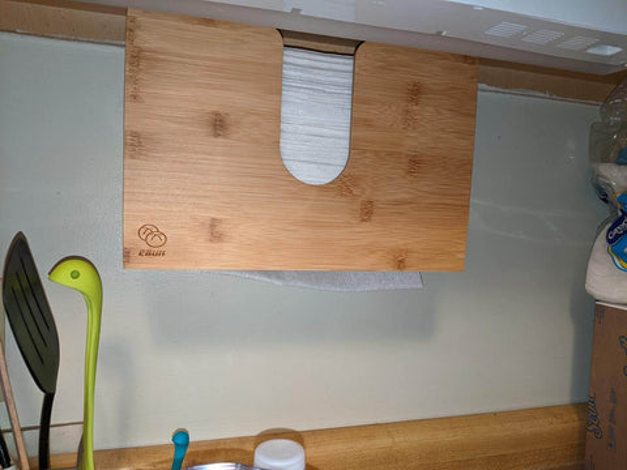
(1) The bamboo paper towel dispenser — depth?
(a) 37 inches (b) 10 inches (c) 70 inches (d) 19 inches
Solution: (d) 19 inches
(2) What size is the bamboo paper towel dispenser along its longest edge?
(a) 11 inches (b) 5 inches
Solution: (a) 11 inches
